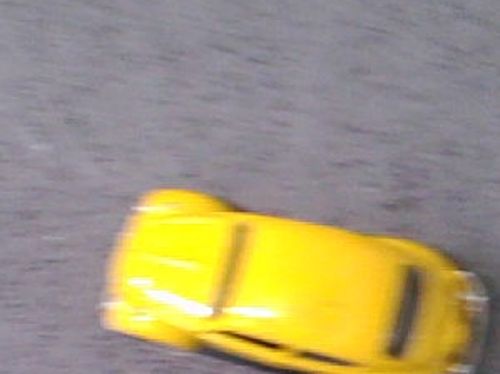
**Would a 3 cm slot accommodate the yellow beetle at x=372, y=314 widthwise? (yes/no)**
No.

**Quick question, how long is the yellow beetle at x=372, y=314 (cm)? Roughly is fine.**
11 cm.

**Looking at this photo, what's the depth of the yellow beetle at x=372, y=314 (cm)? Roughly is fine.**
22 cm.

